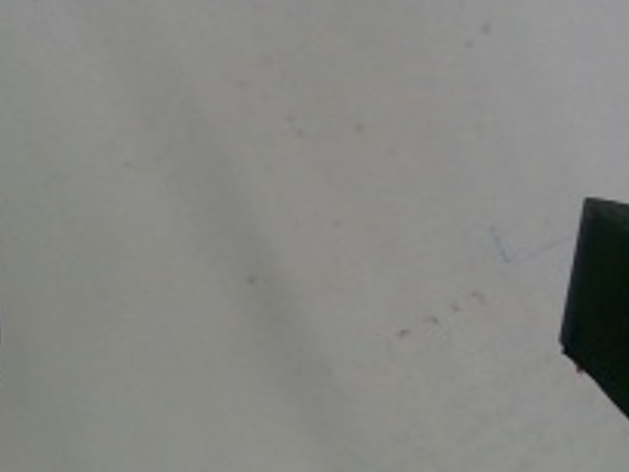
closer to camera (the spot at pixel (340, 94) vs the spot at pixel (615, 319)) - the spot at pixel (615, 319)
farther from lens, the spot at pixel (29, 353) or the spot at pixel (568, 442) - the spot at pixel (568, 442)
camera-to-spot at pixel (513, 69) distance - 25 centimetres
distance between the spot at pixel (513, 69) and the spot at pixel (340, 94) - 6 centimetres
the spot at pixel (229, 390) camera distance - 24 centimetres
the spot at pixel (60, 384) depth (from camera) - 23 centimetres
